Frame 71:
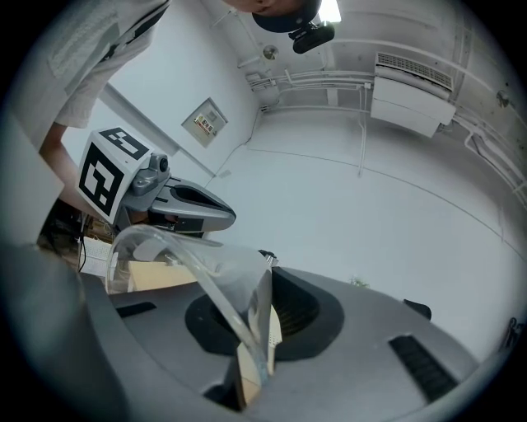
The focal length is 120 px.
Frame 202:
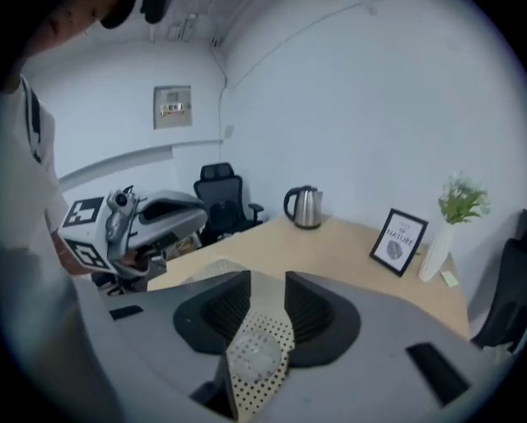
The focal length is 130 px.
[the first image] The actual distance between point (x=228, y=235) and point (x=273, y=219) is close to 59 cm.
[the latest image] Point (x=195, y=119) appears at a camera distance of 132 cm.
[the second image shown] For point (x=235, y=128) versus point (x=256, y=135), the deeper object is point (x=235, y=128).
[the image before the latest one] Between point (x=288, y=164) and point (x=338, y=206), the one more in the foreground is point (x=338, y=206).
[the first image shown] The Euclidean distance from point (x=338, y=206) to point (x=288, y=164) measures 78 cm.
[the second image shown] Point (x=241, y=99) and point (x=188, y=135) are 78 cm apart.
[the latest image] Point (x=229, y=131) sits 143 cm from the camera.
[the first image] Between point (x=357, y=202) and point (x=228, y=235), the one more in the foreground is point (x=357, y=202).
